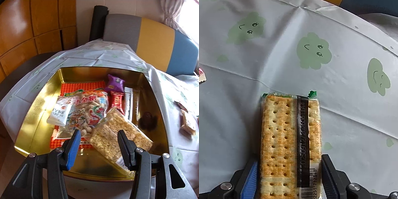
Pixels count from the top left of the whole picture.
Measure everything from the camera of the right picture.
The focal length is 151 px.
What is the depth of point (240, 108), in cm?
13.2
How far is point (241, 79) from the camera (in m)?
0.141
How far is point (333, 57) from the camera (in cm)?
17.7
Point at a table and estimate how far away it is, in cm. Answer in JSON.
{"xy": [366, 117], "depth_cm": 15.6}
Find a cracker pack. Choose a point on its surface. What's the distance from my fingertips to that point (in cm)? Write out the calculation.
Where the fingertips would meet: pixel (291, 158), depth ≈ 12.9 cm
Cracker pack: pixel (290, 149), depth ≈ 10.8 cm
Forward = object depth − fingertip depth = 10.8 − 12.9 = -2.1 cm
Right of the fingertips ≈ 0.0 cm
Down from the fingertips ≈ -1.3 cm
Straight-line distance = √(forward² + right² + down²) = √((-2.1)² + 0.0² + (-1.3)²) = 2.5 cm
